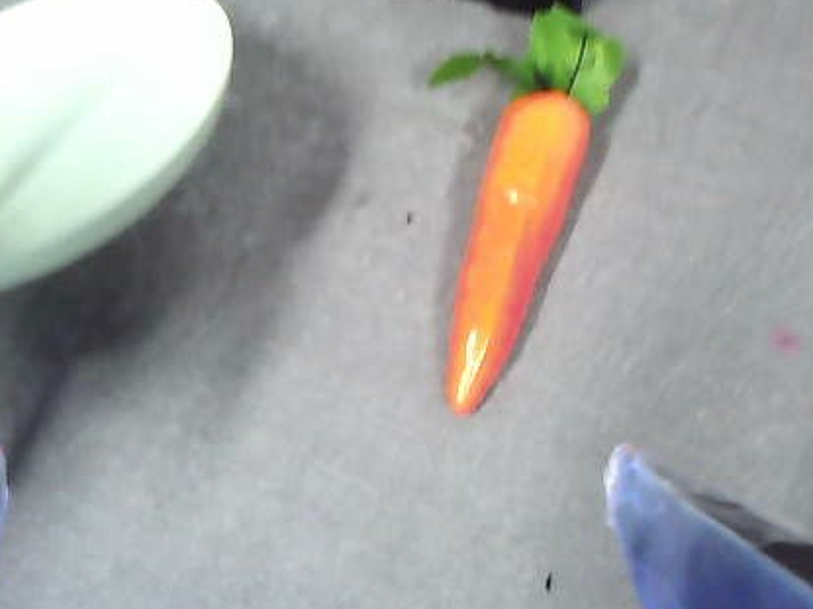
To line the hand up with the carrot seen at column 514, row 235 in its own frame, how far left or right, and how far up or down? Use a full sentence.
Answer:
It's 3.2 inches right and 1.3 inches down in the gripper's frame.
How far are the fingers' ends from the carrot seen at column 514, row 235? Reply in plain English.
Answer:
Distance from the fingertips to the carrot seen at column 514, row 235: 9.5 inches.
